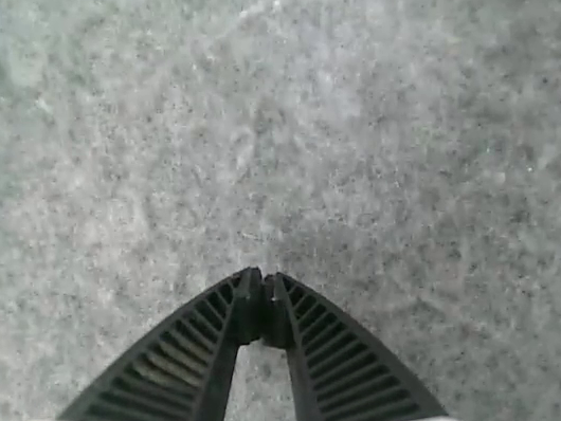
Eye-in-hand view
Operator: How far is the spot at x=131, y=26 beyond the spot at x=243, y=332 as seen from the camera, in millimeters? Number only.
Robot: 36
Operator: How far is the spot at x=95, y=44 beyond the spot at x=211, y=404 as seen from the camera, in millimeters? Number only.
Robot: 64
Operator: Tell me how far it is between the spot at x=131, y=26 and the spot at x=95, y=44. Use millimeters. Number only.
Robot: 13
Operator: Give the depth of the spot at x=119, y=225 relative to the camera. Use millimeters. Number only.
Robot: 147
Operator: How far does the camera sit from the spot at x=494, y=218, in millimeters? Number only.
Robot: 135
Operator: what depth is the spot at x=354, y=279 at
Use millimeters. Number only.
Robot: 137
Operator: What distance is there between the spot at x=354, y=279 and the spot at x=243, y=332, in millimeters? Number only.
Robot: 37
